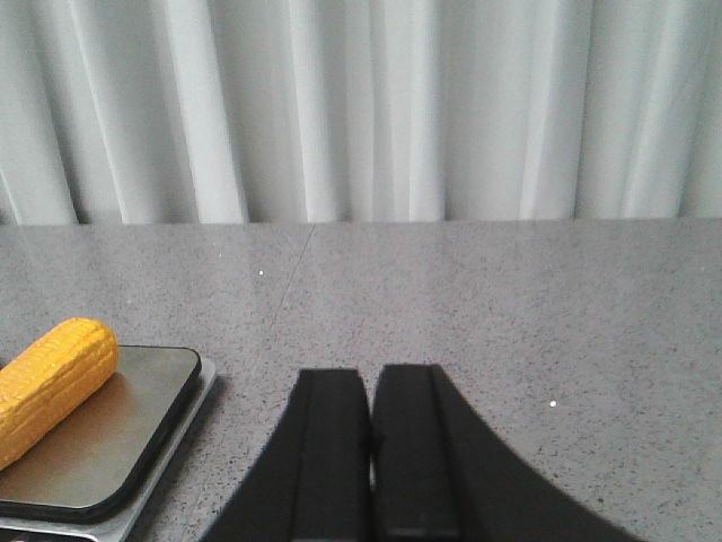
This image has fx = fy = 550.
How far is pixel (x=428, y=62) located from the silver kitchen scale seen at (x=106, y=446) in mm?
498 millimetres
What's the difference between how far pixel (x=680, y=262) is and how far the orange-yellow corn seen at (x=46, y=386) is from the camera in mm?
Something like 244 millimetres.
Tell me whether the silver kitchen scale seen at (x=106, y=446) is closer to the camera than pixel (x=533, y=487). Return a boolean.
false
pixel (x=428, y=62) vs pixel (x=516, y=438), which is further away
Pixel (x=428, y=62), by depth.
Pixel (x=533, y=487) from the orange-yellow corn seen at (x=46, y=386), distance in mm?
Straight line: 341 millimetres.
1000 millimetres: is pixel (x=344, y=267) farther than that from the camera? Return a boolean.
false
